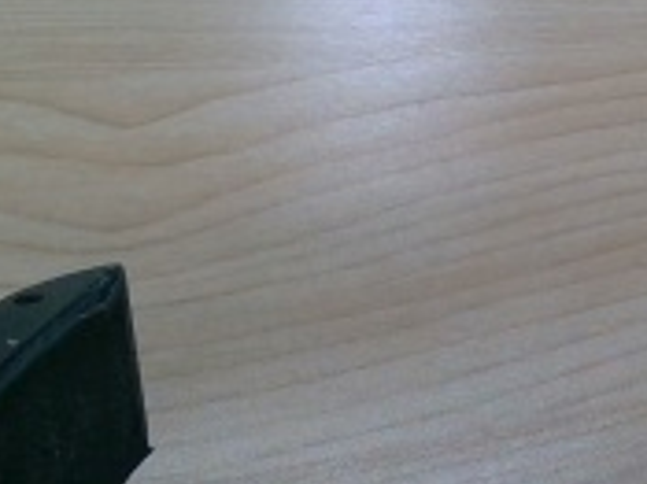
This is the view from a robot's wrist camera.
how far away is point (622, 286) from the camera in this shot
138 mm
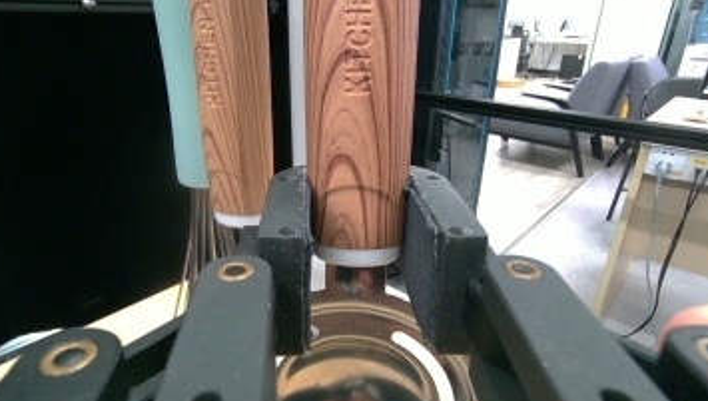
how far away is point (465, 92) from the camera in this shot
1747 mm
